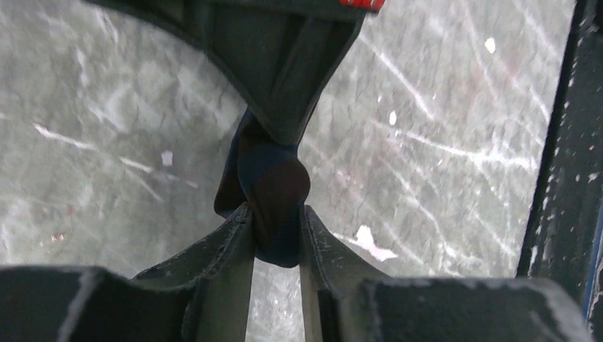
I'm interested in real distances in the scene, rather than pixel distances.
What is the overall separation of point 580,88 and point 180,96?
12.45 inches

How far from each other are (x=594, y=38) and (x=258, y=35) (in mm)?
317

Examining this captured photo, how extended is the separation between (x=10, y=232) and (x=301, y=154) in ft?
0.494

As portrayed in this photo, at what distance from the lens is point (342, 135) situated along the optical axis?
217 mm

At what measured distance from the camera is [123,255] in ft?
0.567

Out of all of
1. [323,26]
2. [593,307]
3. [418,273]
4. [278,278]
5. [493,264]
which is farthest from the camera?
[593,307]

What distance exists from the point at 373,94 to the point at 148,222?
156 mm

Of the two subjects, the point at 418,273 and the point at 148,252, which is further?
the point at 418,273

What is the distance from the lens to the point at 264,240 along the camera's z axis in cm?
13.6

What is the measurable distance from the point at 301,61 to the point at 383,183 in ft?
0.346

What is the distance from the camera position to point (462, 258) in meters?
0.242

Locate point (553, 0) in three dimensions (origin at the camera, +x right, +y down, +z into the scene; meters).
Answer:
(0.208, -0.141, 0.289)

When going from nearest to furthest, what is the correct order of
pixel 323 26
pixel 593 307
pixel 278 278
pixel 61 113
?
pixel 323 26 → pixel 61 113 → pixel 278 278 → pixel 593 307

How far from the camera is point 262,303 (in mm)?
195

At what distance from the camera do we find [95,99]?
6.80 inches

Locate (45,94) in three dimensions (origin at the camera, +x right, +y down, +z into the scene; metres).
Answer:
(-0.127, -0.038, 0.166)

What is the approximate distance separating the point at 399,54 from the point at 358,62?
0.108 ft

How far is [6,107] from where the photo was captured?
160mm

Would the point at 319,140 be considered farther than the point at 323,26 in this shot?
Yes

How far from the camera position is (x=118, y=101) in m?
0.176

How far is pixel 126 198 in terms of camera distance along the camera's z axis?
17.5cm

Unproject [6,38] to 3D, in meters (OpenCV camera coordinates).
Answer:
(-0.143, -0.064, 0.162)

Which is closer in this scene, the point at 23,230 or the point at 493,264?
the point at 23,230
